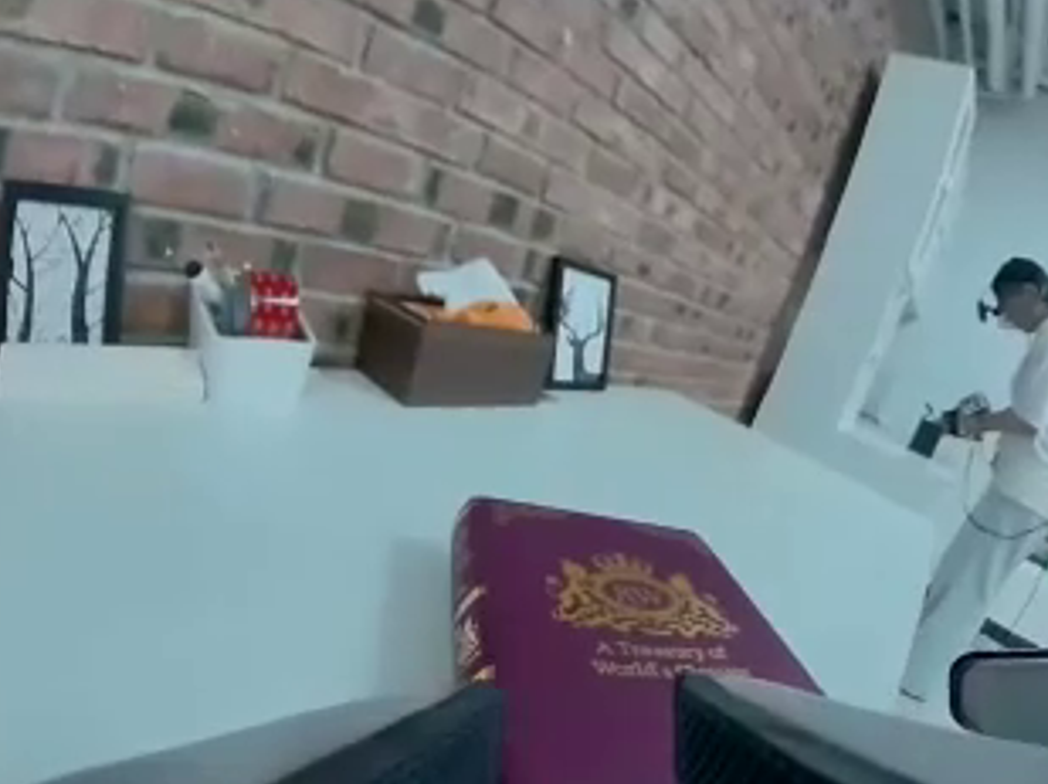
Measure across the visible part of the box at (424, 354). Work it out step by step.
Physical size ≈ 20.8 cm
Opposite edges: (361, 339), (539, 383)
Size in pixels = √((539 − 361)² + (383 − 339)²) = 183 px
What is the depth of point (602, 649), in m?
0.20
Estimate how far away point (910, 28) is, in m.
1.40
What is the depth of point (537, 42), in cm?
54.0
